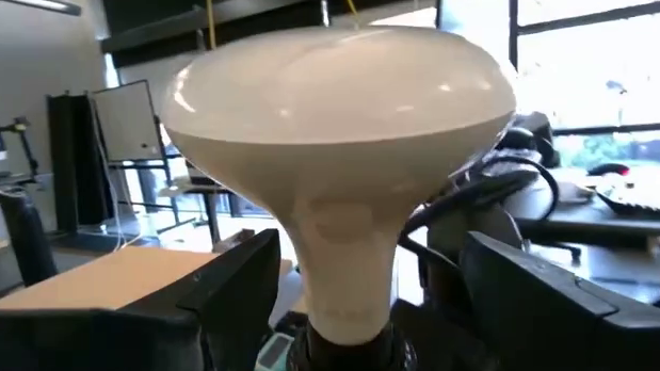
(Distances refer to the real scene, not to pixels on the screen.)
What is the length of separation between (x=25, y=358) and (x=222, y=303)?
3.2cm

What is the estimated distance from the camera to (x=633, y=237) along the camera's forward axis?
70.0cm

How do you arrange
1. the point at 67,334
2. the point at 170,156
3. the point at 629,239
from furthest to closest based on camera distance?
the point at 170,156, the point at 629,239, the point at 67,334

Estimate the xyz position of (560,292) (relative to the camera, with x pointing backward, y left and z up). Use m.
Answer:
(-0.064, -0.043, -0.020)

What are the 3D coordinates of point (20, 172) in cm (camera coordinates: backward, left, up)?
(-244.2, 220.4, 9.5)

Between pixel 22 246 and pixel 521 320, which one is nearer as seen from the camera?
pixel 521 320

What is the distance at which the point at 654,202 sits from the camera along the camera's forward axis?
29.11 inches

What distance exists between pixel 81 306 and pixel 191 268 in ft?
0.907

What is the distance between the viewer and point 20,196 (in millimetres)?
1655

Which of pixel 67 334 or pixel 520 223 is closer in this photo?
pixel 67 334

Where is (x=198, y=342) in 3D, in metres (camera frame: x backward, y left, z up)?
(-0.059, 0.023, -0.027)

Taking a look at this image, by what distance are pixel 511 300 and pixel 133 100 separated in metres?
4.111

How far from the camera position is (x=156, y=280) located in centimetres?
96.7

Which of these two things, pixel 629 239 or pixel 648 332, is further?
pixel 629 239

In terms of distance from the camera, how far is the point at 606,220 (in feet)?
2.388

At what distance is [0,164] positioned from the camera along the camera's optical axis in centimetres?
236.5

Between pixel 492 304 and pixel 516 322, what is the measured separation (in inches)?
0.42

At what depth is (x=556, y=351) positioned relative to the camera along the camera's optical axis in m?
0.064

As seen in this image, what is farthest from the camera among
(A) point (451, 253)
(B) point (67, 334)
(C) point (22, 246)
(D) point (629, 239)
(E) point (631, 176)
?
(C) point (22, 246)

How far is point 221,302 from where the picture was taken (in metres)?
0.067

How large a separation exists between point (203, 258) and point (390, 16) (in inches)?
101.41

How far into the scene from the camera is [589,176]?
925 mm

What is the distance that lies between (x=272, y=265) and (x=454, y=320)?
0.178 m
